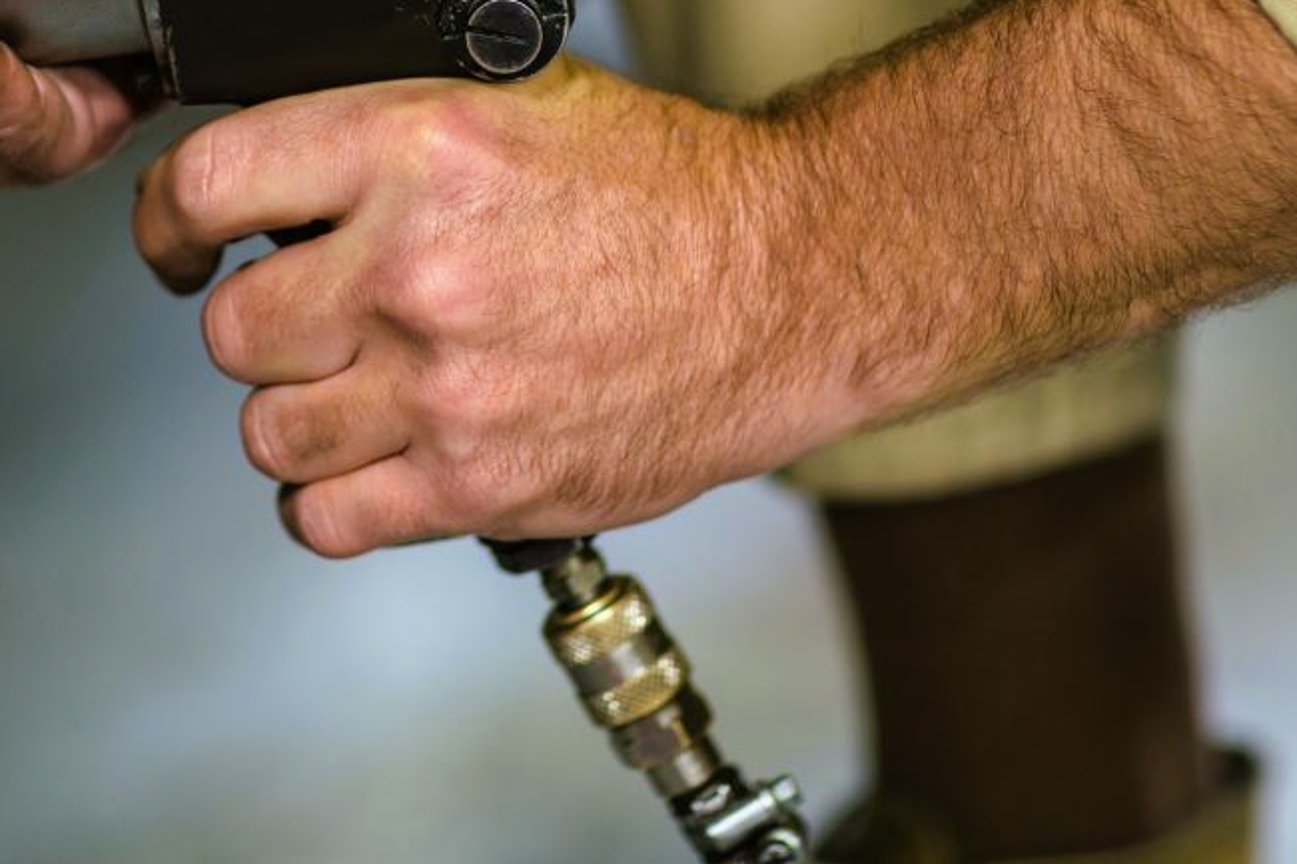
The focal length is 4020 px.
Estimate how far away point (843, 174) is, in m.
0.811
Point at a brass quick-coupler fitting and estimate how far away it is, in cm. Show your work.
Pixel: (629, 677)
Edge pixels: (563, 563), (699, 787)
Size in the image = sqrt((699 - 563)^2 + (787 - 563)^2) = 262 px
Actual size: about 5.4 cm
Depth = focal length * actual size / size in the image = 4020 * 5.4 / 262 = 82.9 cm
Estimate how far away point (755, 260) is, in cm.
80.7
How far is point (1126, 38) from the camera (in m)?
0.795
